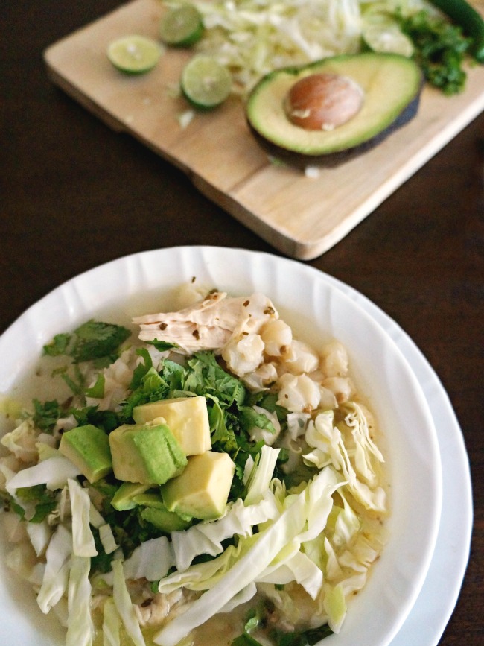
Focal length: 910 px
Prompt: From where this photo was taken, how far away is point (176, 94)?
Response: About 532 mm.

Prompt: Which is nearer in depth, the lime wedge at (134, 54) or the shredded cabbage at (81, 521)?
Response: The shredded cabbage, by the look of it.

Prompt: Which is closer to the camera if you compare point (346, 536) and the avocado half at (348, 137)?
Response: Point (346, 536), I think.

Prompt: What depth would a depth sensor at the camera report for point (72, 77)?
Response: 538 mm, roughly.

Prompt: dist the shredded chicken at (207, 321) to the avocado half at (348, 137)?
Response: Around 148 mm, point to point.

